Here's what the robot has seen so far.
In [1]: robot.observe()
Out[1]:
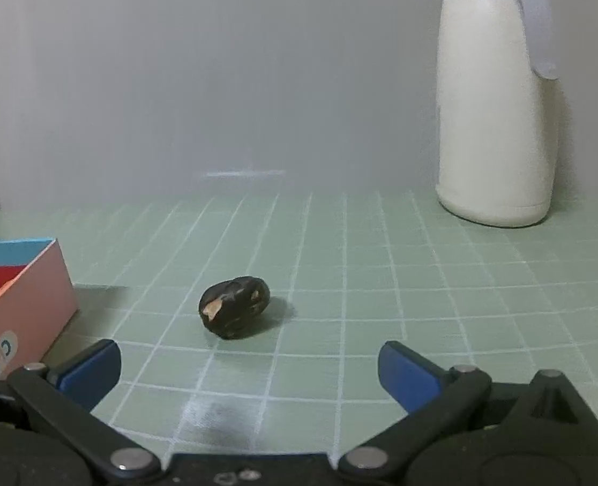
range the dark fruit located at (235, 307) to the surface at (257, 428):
73 mm
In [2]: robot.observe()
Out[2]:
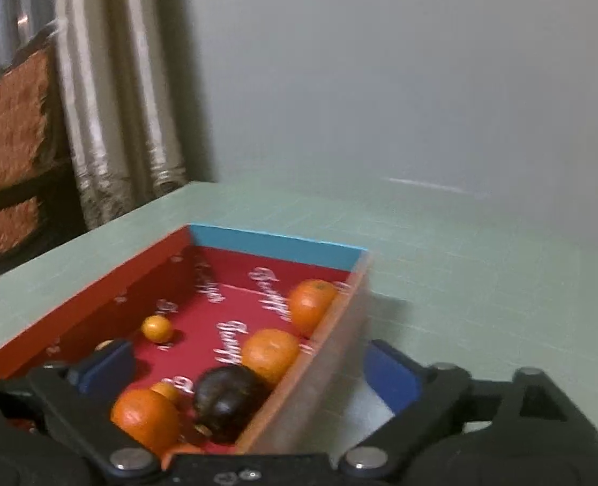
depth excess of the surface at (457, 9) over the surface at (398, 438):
344 mm
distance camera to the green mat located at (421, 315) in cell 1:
244 mm
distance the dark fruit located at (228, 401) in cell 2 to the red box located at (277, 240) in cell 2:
151 mm
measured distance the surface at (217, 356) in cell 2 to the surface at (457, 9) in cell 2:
469 mm
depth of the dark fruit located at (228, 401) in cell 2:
191 mm
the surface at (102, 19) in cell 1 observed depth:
429 mm
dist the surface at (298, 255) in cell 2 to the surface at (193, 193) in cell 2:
367 mm
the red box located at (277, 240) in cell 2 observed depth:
316 mm
